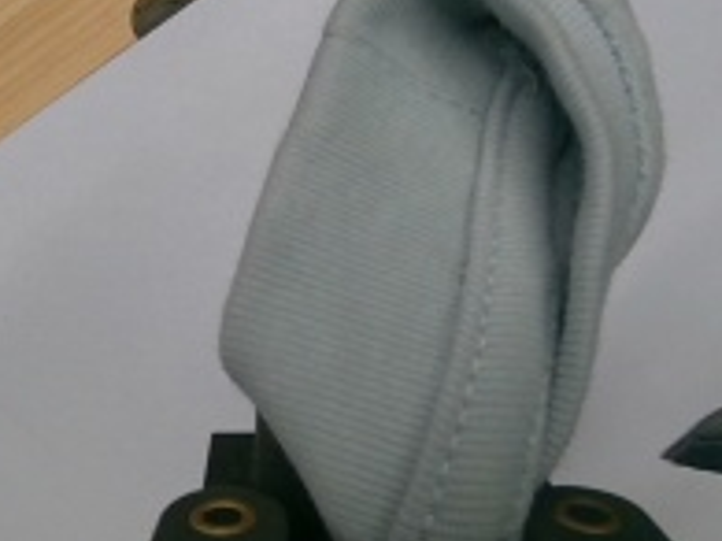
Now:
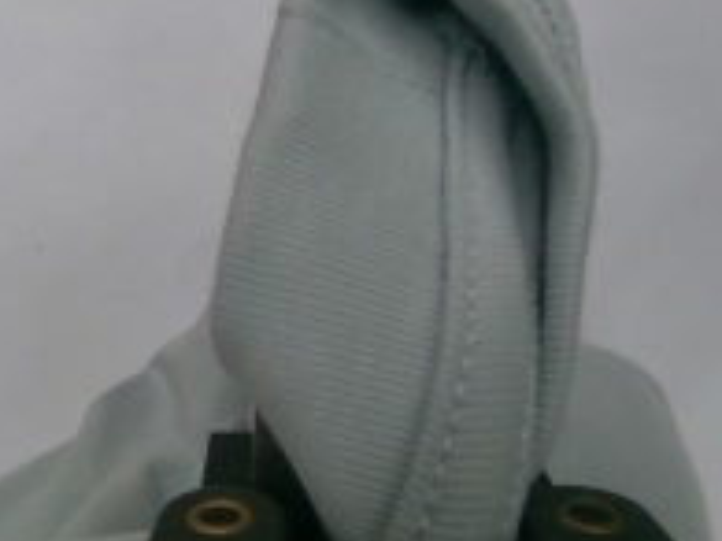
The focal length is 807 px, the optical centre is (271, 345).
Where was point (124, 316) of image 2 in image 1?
hidden
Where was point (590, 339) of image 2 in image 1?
[658, 442]
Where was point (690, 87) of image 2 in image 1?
out of view
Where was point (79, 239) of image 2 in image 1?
hidden
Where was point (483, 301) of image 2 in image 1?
moved
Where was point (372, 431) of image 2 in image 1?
moved
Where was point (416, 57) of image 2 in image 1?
moved
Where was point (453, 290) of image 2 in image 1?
moved
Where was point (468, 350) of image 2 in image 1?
moved
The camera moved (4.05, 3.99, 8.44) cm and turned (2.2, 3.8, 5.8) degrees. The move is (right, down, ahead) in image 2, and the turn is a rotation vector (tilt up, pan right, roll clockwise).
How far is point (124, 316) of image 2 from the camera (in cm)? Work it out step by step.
Match in image 1: hidden, so can't triangulate
Estimated depth ≈ 26.0 cm
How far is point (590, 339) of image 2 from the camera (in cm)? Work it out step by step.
Match in image 1: (658, 442)
Lens distortion: small
Without the rotation = (658, 442) rotated by (-2.2, -3.8, -5.8) degrees = (605, 434)
Parallax in y = 434 − 339 = 95 px
Pixels from centre = 434 − 345 = 89 px
Depth = (focal length × move down − pixels from centre × move ahead) ÷ parallax = (807 × 3.99 − 89 × 8.44) ÷ 95 = (3219.93 − 751.16) ÷ 95 = 2468.77 ÷ 95 = 26.0 cm
